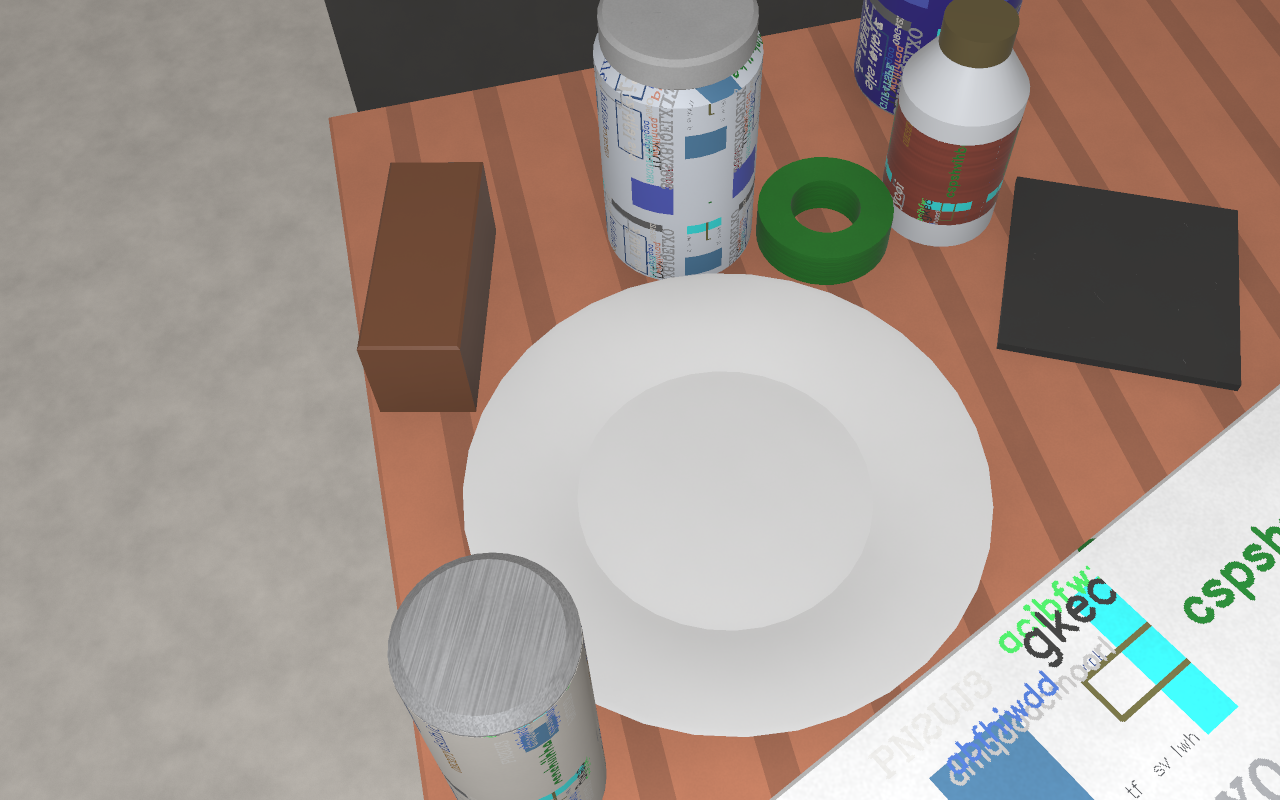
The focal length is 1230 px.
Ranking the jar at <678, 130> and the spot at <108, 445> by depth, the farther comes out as the spot at <108, 445>.
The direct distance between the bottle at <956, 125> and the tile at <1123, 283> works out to eleven centimetres.
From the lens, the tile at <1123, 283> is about fifty-five centimetres away.
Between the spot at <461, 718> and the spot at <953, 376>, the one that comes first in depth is the spot at <461, 718>.
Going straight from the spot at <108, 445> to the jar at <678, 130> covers one hundred twenty-one centimetres.
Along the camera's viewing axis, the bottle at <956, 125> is fifty-one centimetres out.
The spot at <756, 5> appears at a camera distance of forty-eight centimetres.
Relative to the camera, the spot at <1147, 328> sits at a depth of fifty-four centimetres.
